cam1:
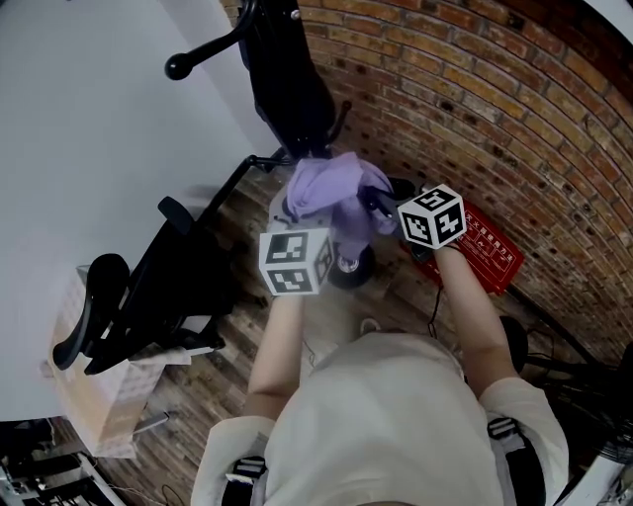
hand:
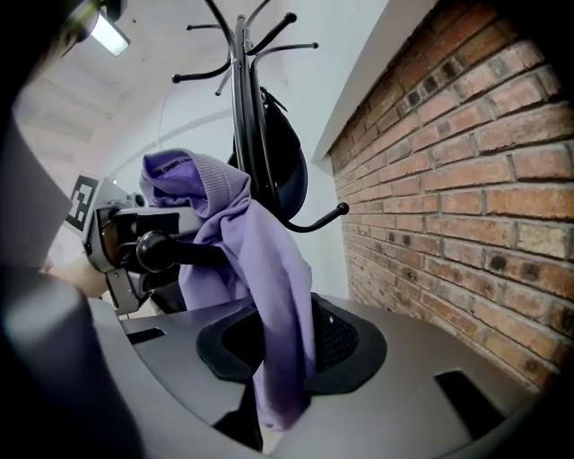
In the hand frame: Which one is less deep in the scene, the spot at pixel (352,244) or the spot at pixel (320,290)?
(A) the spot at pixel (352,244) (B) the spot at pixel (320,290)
A

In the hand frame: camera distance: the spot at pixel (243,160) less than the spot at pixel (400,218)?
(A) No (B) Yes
B

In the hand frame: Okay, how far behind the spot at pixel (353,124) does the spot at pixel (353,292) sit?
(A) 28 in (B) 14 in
B

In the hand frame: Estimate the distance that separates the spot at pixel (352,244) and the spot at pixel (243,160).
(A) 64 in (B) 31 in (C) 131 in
B

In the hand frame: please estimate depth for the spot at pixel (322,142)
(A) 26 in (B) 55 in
A

